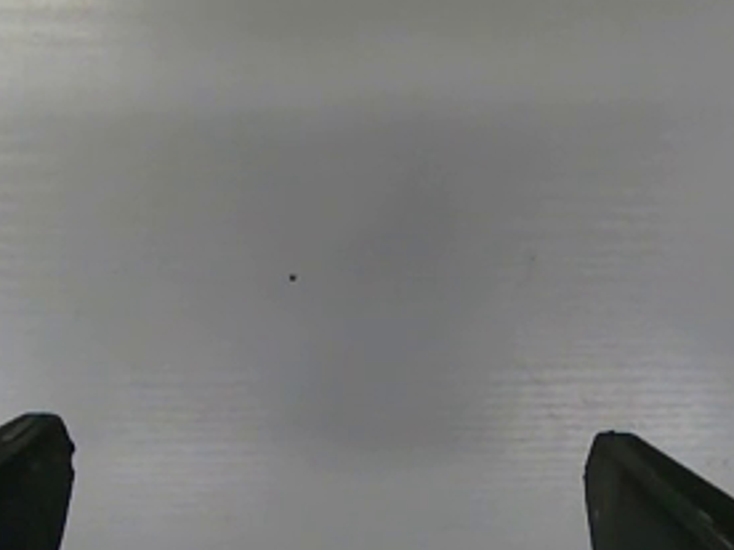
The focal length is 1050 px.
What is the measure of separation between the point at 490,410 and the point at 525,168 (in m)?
0.070

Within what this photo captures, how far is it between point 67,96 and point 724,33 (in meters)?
0.172

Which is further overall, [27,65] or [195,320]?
[195,320]

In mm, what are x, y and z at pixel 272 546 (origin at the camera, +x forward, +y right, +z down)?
(298, -27, 78)

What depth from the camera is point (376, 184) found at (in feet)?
0.908

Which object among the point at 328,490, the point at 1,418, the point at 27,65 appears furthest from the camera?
the point at 328,490

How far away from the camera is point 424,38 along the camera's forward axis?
26.9 cm

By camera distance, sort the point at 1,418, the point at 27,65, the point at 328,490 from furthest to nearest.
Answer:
the point at 328,490
the point at 1,418
the point at 27,65

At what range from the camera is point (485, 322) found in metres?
0.293

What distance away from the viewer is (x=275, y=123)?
268mm

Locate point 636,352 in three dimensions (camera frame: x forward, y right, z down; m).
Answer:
(0.303, 0.078, 0.023)

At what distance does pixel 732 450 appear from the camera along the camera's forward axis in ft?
1.044

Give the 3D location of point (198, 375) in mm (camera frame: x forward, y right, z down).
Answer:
(281, -45, 27)

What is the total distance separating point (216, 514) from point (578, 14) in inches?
6.60

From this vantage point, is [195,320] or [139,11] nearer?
[139,11]

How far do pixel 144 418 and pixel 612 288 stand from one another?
135 mm

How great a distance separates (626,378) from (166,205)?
0.141 meters

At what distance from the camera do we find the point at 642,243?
29.5 centimetres

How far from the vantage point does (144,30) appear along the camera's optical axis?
0.257 metres

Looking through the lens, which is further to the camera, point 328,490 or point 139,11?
point 328,490

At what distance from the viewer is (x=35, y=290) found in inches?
10.53

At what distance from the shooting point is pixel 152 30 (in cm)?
25.7

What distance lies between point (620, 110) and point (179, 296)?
0.420 ft
